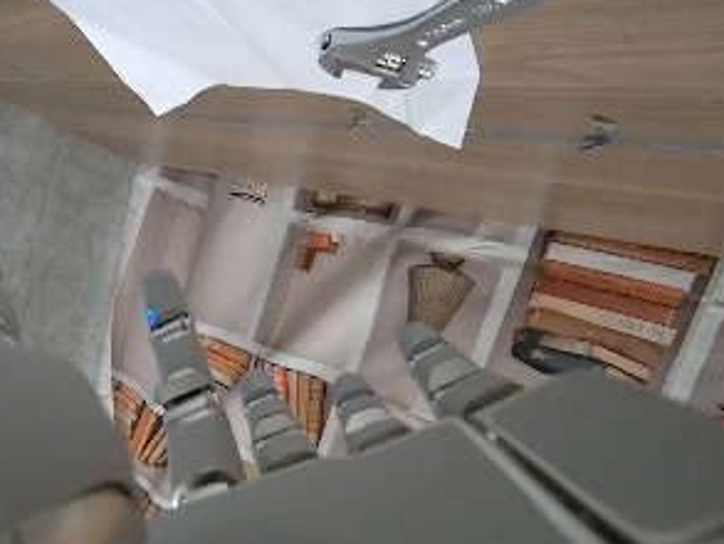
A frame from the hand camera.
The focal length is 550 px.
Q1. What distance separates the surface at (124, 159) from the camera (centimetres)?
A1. 99.5 cm

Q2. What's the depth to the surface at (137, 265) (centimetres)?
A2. 99.6 cm

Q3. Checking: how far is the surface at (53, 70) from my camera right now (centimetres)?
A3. 55.5 cm

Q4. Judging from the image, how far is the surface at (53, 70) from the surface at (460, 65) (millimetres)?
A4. 450 mm

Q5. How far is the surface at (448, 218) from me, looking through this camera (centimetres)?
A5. 74.5 cm

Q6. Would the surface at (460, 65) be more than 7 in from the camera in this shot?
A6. Yes

